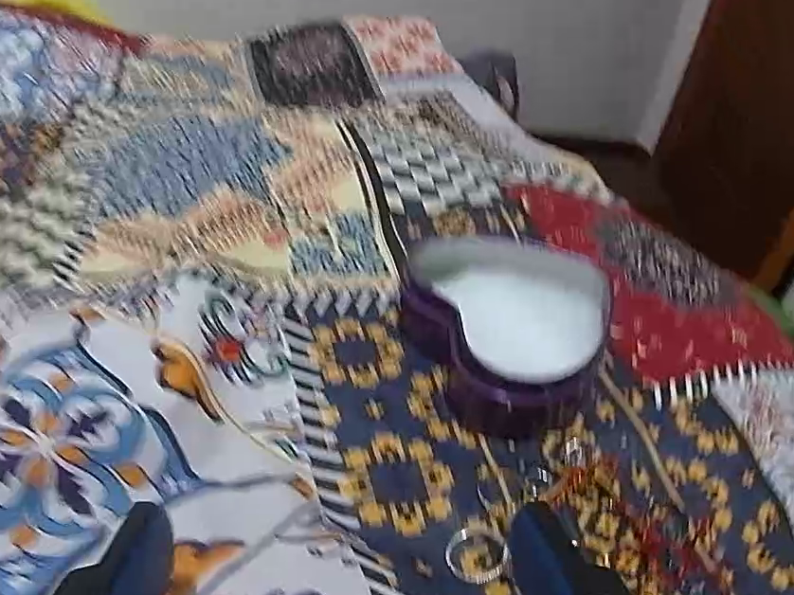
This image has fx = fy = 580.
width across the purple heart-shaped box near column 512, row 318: 9 cm
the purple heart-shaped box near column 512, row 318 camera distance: 25 cm
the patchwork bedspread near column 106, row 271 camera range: 27 cm
